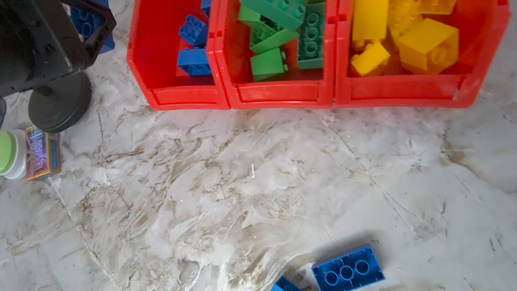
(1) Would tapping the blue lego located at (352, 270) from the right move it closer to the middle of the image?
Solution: yes
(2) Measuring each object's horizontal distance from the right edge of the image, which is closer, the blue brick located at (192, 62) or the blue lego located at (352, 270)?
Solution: the blue lego
